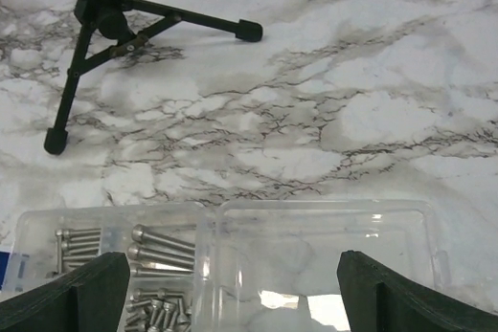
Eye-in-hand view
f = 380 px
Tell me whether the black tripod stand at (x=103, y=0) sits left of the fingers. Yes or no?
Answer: Yes
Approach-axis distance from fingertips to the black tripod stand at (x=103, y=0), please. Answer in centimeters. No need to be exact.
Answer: 21 centimeters
